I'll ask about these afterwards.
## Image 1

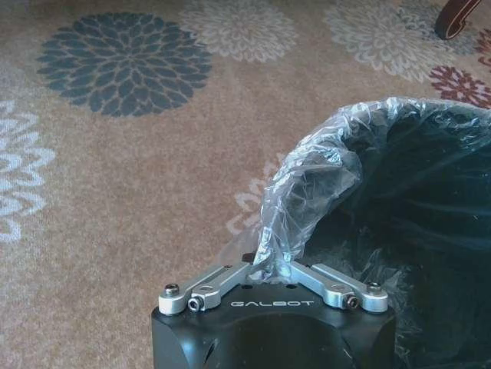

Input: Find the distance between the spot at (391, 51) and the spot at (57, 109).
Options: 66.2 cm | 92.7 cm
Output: 92.7 cm
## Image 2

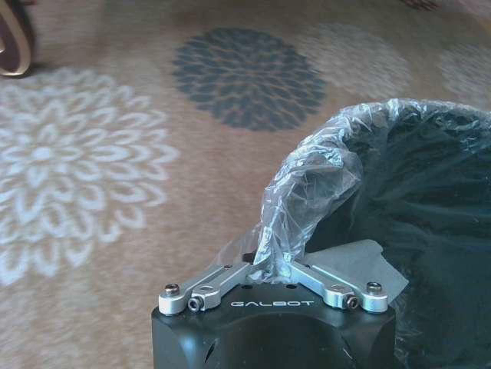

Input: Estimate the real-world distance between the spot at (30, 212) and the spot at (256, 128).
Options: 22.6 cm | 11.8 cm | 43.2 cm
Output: 43.2 cm
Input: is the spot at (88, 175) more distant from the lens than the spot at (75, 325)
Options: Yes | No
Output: Yes
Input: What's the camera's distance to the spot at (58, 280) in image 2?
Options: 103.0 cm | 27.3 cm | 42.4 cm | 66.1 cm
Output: 42.4 cm
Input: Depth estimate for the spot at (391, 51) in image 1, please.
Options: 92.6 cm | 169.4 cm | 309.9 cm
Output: 92.6 cm
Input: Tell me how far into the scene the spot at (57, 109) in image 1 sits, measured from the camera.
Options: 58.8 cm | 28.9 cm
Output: 58.8 cm
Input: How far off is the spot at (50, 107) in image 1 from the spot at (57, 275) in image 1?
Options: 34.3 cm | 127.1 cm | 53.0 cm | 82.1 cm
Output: 34.3 cm
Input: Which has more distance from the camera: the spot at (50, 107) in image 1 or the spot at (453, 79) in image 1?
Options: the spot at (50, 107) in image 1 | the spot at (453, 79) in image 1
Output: the spot at (453, 79) in image 1
